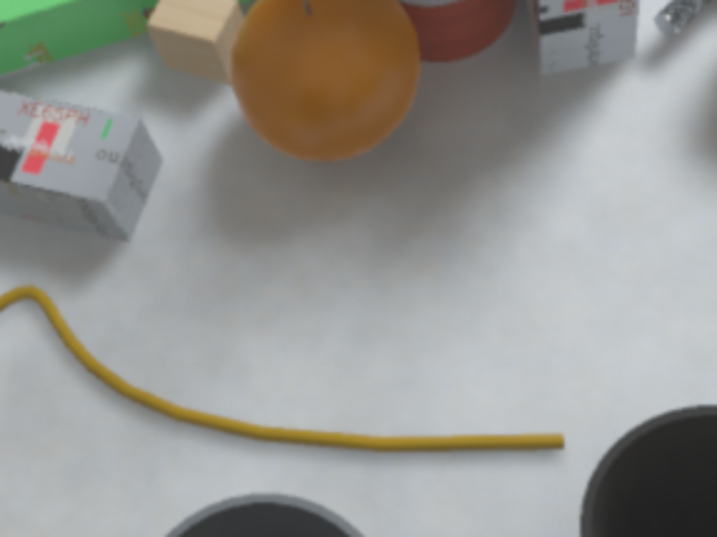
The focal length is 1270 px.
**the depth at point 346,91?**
492 mm

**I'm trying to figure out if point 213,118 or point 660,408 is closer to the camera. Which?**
Point 660,408

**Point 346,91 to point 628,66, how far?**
128 mm

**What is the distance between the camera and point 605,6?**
513 mm

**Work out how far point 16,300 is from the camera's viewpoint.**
537 mm

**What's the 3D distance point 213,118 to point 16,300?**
119 mm

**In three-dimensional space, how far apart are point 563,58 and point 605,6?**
34 mm

